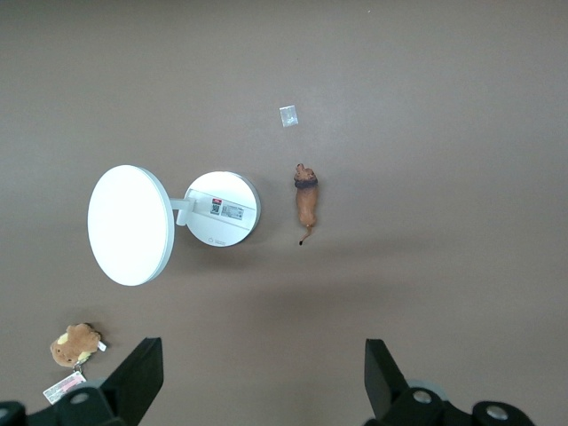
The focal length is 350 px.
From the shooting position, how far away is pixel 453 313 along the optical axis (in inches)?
21.82

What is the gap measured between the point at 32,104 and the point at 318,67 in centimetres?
48.0

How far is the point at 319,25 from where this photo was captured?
20.47 inches

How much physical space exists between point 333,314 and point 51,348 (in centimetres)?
49.1

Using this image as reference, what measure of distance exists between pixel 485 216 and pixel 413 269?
0.137m

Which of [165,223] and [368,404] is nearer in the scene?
[165,223]

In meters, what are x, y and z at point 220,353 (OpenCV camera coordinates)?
(-0.116, 0.239, 0.598)

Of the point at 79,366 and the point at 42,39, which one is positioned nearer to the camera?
the point at 42,39

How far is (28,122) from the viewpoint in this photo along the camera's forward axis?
0.577m

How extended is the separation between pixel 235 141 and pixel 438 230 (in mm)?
353

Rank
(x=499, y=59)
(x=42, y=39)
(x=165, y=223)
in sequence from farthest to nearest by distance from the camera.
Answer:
(x=42, y=39) → (x=499, y=59) → (x=165, y=223)

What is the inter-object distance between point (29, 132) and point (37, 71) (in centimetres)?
10.2

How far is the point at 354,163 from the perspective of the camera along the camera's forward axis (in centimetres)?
54.1

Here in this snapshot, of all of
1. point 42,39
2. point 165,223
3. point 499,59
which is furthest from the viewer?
point 42,39

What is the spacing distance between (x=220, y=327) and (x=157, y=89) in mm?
411

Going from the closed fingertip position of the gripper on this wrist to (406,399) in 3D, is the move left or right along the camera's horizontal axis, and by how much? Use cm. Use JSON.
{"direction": "right", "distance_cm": 4.7}

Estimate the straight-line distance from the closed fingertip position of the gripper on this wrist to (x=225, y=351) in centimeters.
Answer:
47.6

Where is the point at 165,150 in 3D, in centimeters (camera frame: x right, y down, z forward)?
(-19.9, -10.9, 56.3)

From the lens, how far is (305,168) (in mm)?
549

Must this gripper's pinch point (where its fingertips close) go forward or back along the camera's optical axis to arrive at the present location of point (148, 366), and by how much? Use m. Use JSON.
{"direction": "back", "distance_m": 0.029}

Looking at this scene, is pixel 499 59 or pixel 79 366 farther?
pixel 79 366

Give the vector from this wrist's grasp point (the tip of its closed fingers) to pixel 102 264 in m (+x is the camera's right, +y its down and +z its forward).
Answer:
(-0.177, -0.013, 0.183)

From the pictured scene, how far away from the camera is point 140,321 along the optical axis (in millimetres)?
604

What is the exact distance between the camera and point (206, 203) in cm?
53.9

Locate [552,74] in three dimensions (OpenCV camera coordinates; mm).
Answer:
(390, -209, 501)

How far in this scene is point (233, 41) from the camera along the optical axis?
53.3 centimetres

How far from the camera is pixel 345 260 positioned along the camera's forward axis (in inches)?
22.04
